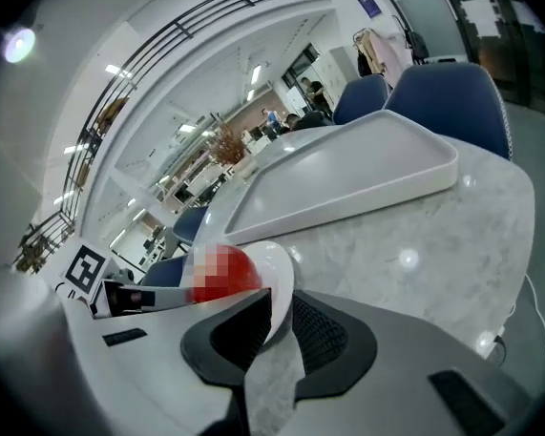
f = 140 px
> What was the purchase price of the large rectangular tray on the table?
The photo cannot show that.
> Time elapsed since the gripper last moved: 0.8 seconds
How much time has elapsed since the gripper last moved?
0.8 seconds.
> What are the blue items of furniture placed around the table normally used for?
Sitting on.
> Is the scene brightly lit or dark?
It is brightly lit.
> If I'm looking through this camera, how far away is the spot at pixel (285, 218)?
194mm
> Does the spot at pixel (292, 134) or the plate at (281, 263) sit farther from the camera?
The spot at pixel (292, 134)
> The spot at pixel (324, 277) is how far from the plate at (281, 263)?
57mm
